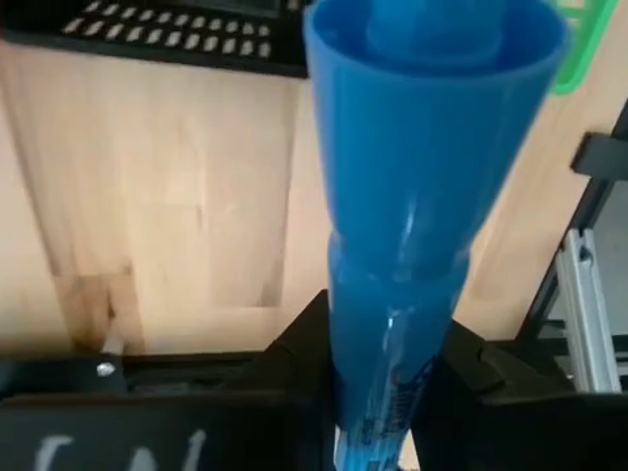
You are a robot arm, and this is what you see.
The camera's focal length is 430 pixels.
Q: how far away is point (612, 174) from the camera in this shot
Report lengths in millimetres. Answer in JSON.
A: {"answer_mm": 262}
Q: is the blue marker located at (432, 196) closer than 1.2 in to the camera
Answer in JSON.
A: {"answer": false}
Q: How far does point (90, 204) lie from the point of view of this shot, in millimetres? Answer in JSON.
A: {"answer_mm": 236}
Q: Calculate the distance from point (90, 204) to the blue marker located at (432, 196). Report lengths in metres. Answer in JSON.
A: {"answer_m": 0.235}
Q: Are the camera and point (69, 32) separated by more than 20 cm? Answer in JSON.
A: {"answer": false}
